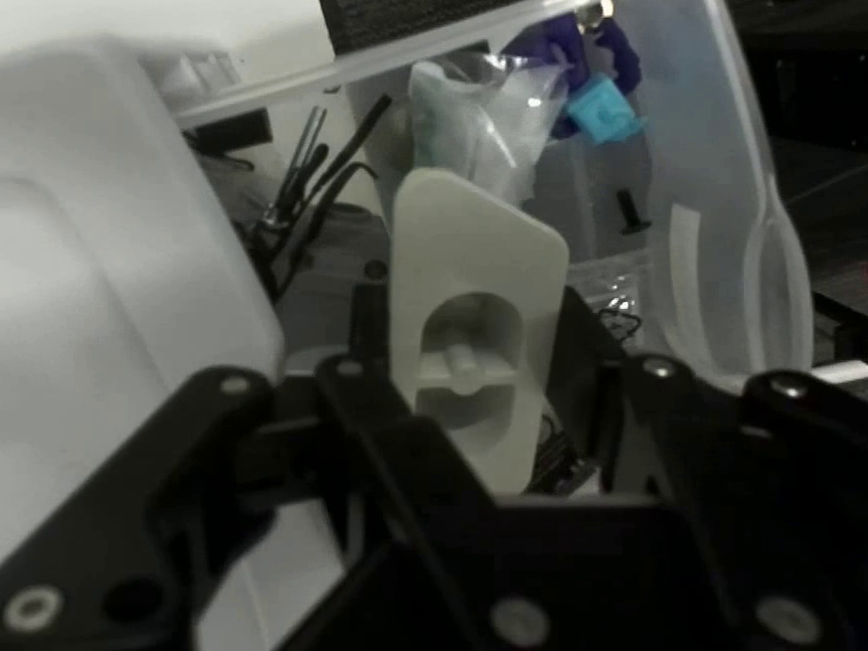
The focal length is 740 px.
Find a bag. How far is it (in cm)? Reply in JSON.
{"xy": [491, 127], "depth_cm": 16.8}
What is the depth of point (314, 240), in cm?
17.1
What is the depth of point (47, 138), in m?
0.12
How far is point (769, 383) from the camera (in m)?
0.12
